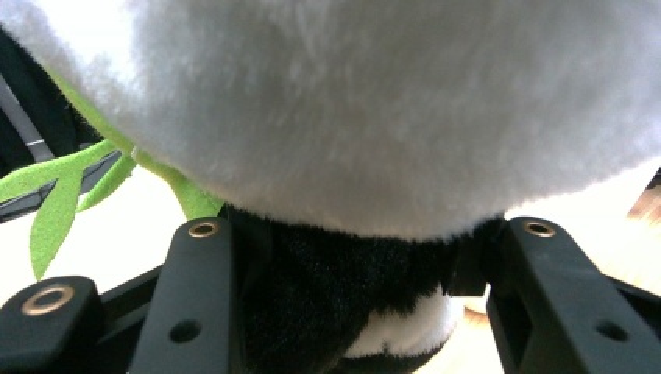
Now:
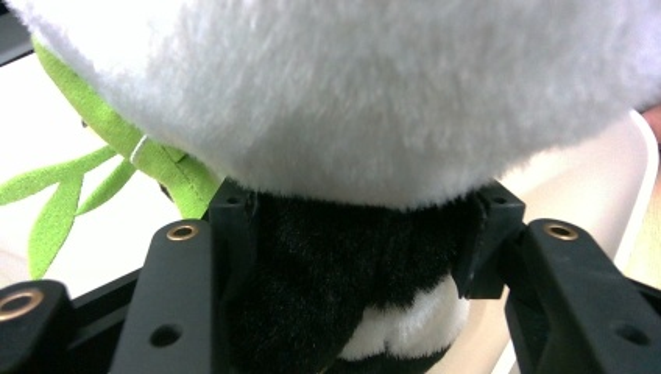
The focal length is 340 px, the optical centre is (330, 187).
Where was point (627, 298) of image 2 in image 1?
on the gripper
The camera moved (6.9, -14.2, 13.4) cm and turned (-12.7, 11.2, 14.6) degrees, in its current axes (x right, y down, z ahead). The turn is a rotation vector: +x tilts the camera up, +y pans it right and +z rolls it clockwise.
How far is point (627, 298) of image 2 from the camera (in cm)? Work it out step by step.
Match in image 1: it moves with the camera, so can't triangulate
Estimated depth: about 5.4 cm
